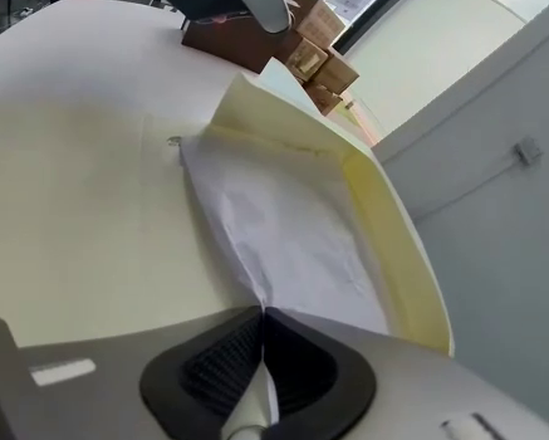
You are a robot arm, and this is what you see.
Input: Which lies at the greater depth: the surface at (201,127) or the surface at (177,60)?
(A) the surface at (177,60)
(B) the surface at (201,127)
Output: (A)
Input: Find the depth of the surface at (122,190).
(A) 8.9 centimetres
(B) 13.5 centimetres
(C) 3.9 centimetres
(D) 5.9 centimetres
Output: (A)
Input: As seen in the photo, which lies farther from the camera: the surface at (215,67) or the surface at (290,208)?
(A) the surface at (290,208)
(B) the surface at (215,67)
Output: (B)
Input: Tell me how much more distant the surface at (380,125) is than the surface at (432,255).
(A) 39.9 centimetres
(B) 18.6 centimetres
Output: (A)
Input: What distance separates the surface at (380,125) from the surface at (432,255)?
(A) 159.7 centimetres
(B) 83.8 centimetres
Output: (B)
